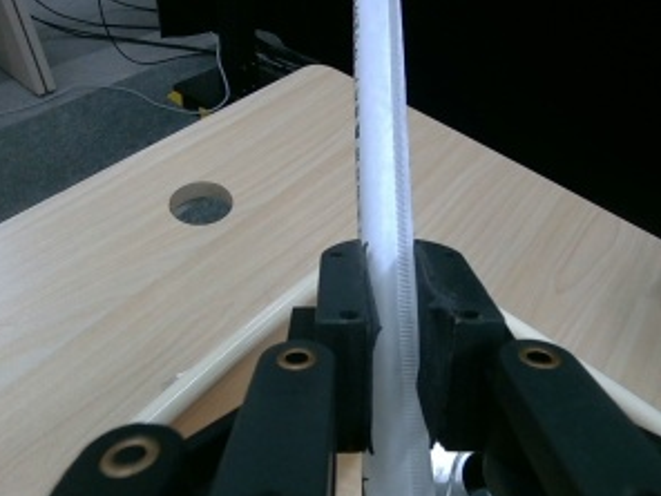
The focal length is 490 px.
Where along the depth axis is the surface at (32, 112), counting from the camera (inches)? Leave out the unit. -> 58.5
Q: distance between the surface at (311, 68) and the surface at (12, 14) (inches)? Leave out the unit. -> 50.0
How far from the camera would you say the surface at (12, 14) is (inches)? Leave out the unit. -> 54.0
